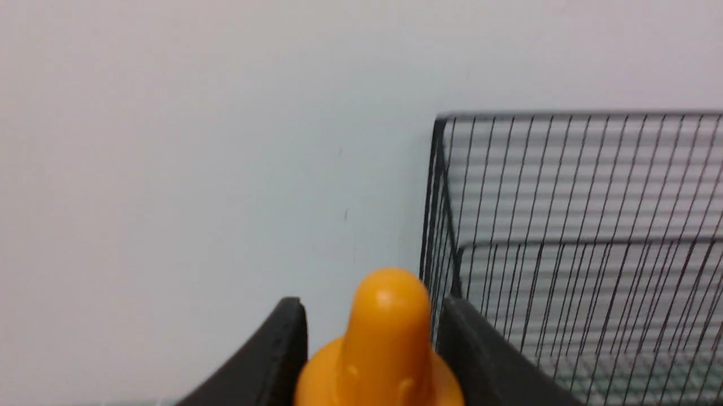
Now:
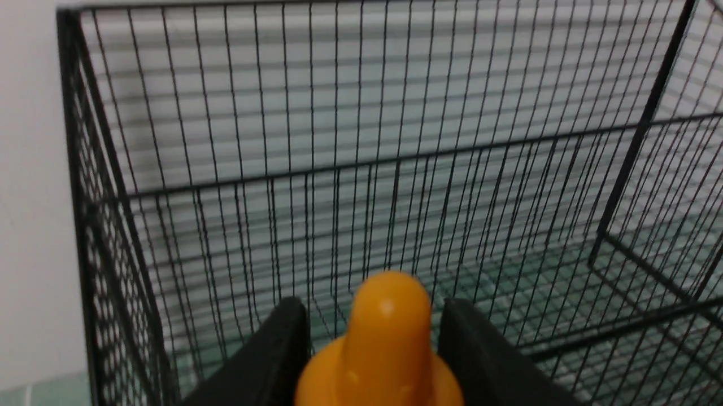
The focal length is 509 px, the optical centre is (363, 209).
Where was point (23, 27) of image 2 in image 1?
[405, 151]
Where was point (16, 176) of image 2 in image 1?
[374, 235]
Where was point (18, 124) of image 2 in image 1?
[385, 204]
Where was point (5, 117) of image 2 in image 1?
[380, 200]
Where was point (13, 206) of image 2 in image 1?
[366, 253]
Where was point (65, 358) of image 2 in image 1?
hidden
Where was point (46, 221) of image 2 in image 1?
[378, 265]
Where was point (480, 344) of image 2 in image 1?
on the gripper
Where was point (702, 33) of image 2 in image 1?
out of view
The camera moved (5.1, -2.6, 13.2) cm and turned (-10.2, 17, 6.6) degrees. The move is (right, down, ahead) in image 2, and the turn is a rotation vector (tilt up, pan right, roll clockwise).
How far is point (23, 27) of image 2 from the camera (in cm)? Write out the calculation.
Match in image 1: (405, 151)
Lens distortion: small
Without the rotation = (405, 151) rotated by (10.2, -17, -6.6) degrees = (238, 58)
Shift in x = 238 - 23 = 215 px
Pixels from centre = 238 - 363 = -125 px
Depth = (focal length * move right - pixels from centre * move ahead) / shift = (509 * 5.1 - (-125) * 13.2) / 215 = (2595.9 - (-1650)) / 215 = 4245.9 / 215 = 19.7 cm
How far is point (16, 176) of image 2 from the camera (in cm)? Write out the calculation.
Match in image 1: (374, 235)
Lens distortion: small
Without the rotation = (374, 235) rotated by (10.2, -17, -6.6) degrees = (216, 150)
Shift in x = 216 - 16 = 200 px
Pixels from centre = 216 - 363 = -147 px
Depth = (focal length * move right - pixels from centre * move ahead) / shift = (509 * 5.1 - (-147) * 13.2) / 200 = (2595.9 - (-1940.4)) / 200 = 4536.3 / 200 = 22.7 cm
